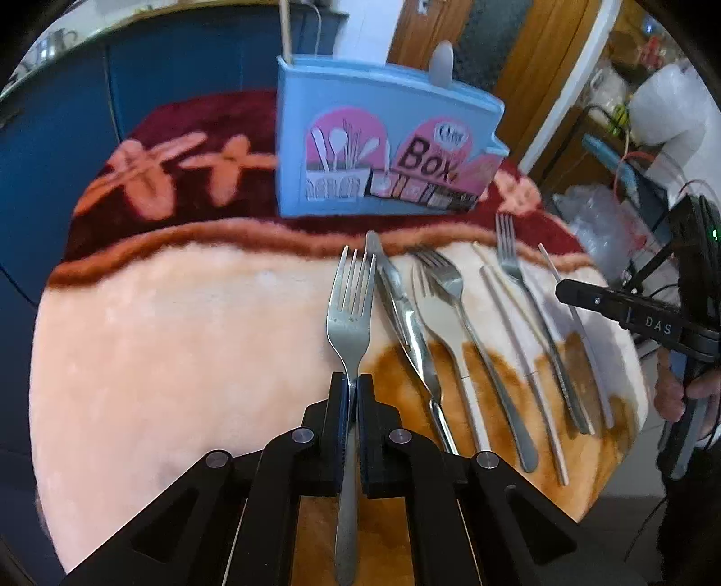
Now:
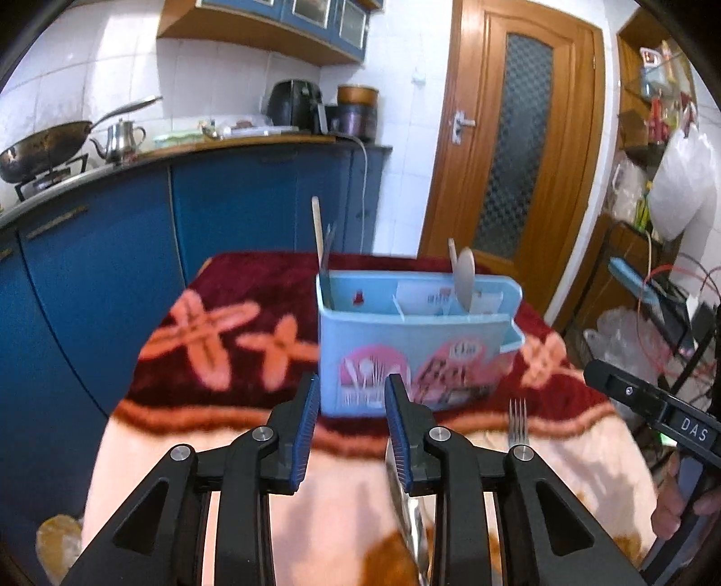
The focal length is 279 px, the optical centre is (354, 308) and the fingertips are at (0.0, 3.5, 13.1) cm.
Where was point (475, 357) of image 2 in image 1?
[461, 149]
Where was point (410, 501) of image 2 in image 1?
[404, 306]
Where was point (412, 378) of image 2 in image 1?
[391, 159]
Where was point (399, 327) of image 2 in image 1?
[378, 85]
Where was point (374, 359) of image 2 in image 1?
[348, 126]
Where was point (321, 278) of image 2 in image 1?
[285, 53]
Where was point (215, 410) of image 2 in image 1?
[153, 233]
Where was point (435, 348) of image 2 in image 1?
[419, 123]
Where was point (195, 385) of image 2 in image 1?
[134, 220]
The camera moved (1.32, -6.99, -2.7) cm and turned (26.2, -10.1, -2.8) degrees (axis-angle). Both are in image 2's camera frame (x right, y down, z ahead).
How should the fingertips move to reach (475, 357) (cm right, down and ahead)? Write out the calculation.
Match in image 1: (461, 149)
Lens distortion: too large to triangulate
Estimated depth ≈ 21.3 cm
Right of the camera ≈ 10.0 cm
Down from the camera ≈ 4.1 cm
From the fingertips = (right, down, depth) - fingertips = (10.0, 4.1, 21.3) - (0.0, 3.5, 13.1) = (10.0, 0.6, 8.2) cm
Is that point where the fingertips would close? no
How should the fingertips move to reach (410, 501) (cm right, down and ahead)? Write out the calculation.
Match in image 1: (404, 306)
Lens distortion: too large to triangulate
Estimated depth ≈ 16.8 cm
Right of the camera ≈ 4.1 cm
Down from the camera ≈ 14.2 cm
From the fingertips = (right, down, depth) - fingertips = (4.1, 14.2, 16.8) - (0.0, 3.5, 13.1) = (4.1, 10.7, 3.7) cm
Is that point where the fingertips would close? no
